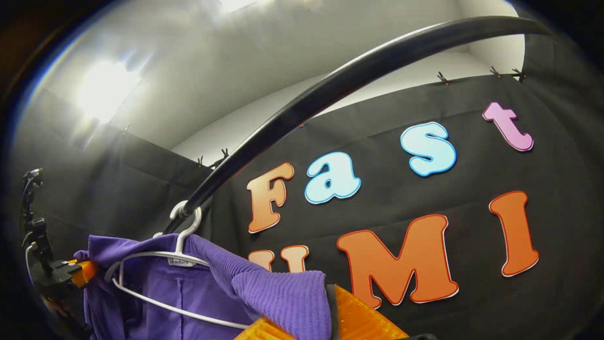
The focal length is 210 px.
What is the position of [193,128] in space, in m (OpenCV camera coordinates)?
(-1.509, -0.697, 2.601)

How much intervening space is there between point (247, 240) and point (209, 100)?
2.022 meters

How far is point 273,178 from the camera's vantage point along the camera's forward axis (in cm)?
101.6

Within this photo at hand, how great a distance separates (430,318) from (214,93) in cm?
268.3

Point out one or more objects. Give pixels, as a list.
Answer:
- garment (281, 296)

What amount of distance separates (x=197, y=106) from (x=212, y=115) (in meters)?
0.256

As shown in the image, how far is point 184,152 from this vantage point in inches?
105.97

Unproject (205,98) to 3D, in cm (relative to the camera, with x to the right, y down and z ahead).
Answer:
(-112.8, -98.4, 215.7)

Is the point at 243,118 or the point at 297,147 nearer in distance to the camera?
the point at 297,147

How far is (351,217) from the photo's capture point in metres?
0.701

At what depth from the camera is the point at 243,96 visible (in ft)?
7.253

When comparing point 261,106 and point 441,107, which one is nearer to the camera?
point 441,107

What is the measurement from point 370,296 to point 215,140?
2.342m

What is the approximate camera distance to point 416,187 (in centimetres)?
62.6

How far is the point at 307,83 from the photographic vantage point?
1.976 metres

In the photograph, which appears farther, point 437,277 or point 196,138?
point 196,138

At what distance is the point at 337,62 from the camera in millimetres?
1812

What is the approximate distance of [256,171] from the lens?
3.652 feet
